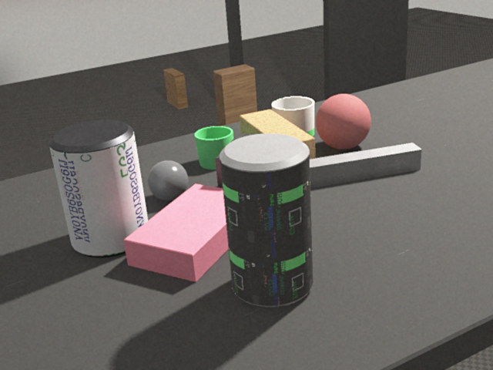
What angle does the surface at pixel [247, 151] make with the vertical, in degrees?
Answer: Approx. 90 degrees.
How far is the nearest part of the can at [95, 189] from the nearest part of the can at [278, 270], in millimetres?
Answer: Approx. 108 millimeters.
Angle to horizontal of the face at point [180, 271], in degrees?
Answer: Approx. 90 degrees.
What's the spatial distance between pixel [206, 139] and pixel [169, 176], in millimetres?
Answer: Approx. 129 millimeters.
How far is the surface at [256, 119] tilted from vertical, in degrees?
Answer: Approx. 90 degrees.
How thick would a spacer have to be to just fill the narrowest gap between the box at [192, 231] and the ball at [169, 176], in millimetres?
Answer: Approx. 19 millimeters.
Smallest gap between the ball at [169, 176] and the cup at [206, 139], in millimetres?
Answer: Approx. 58 millimeters.
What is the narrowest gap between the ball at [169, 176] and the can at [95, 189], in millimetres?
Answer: Approx. 36 millimeters.
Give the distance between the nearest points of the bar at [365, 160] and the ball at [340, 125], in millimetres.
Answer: Approx. 41 millimeters.
